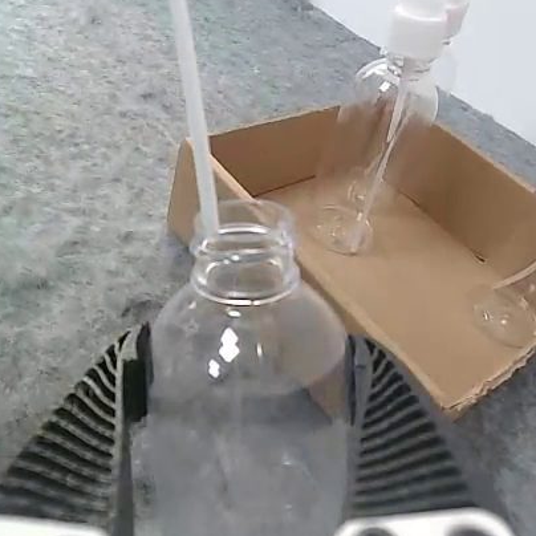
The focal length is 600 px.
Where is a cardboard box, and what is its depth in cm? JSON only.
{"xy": [443, 238], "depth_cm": 40.7}
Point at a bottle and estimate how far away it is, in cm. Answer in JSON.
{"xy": [250, 423], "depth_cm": 11.7}
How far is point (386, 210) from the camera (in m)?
0.411
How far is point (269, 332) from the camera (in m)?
0.117
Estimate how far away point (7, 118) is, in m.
0.388
